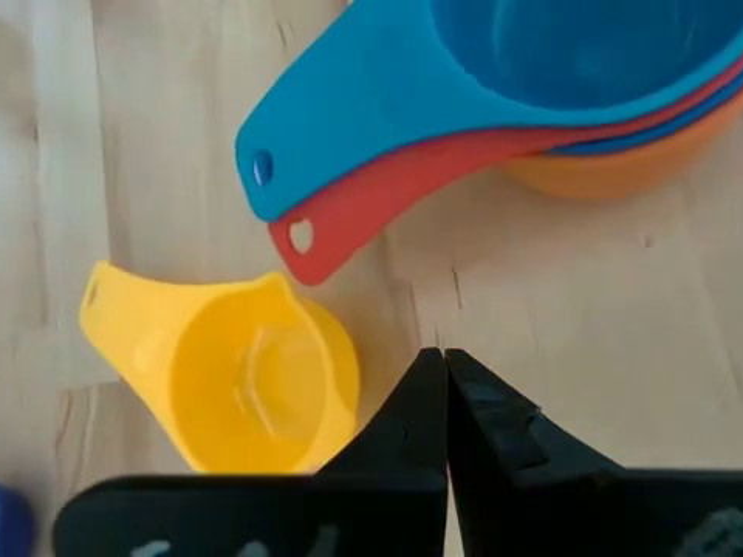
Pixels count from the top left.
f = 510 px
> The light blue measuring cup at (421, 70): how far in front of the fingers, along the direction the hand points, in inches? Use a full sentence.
To be level with the light blue measuring cup at (421, 70), the gripper must still advance 0.8 inches.
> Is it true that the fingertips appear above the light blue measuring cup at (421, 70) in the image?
No.
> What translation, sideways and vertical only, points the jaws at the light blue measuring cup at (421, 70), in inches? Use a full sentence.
The horizontal and vertical correction to target the light blue measuring cup at (421, 70) is 0.2 inches to the left and 2.4 inches up.
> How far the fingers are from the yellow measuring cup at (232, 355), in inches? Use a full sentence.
The distance separating the yellow measuring cup at (232, 355) from the fingertips is 4.0 inches.
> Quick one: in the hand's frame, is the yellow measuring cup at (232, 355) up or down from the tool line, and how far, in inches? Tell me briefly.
The gripper should go 1.3 inches down.
